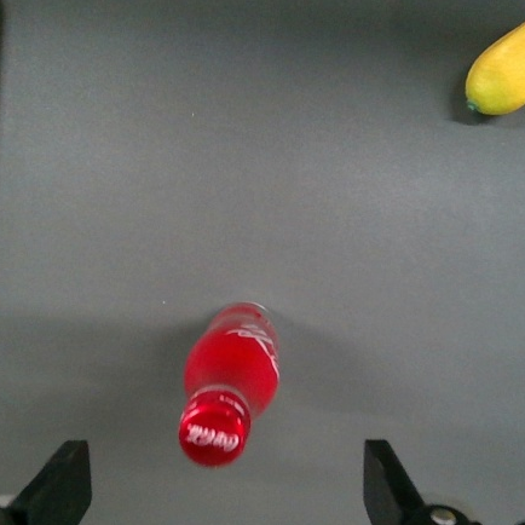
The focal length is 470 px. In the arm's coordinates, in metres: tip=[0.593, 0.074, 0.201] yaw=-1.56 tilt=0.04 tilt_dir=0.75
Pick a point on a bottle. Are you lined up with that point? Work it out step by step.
Bottle: at (230, 371)
Going straight down, the gripper lands at: (227, 425)
Gap right in the picture ~ -0.002 m
Gap up in the picture ~ 0.009 m
Picture right, in the arm's axes = (cos(yaw), sin(yaw)) = (cos(-1.56), sin(-1.56)) = (0.011, -1.000)
Picture up, in the arm's axes = (-sin(yaw), cos(yaw)) = (1.000, 0.011)
Move = gap right * picture right + gap up * picture up = -0.002 * (0.011, -1.000) + 0.009 * (1.000, 0.011) = (0.009, 0.002) m
Target = tip + move = (0.593, 0.074) + (0.009, 0.002) = (0.602, 0.076) m
Length of the move = sqrt(0.009**2 + 0.002**2) = 0.009 m
Lined up (within 0.02 m)? 0.009 < 0.02, so yes
